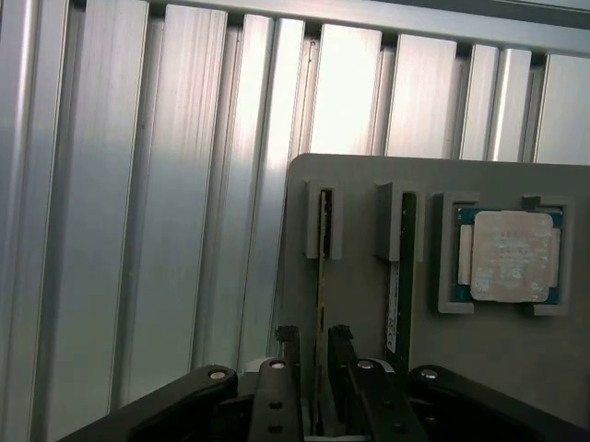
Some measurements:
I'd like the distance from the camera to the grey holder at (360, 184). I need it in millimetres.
The distance between the lens and the grey holder at (360, 184) is 180 millimetres.
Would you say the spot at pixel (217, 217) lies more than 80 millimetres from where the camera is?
Yes.
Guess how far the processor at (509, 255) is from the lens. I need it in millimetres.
The distance between the lens and the processor at (509, 255) is 170 millimetres.
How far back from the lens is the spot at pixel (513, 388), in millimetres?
The distance between the lens and the spot at pixel (513, 388) is 185 millimetres.
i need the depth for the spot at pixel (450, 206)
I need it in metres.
In camera coordinates, the spot at pixel (450, 206) has a depth of 0.172 metres.
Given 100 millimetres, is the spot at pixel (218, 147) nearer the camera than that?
No.
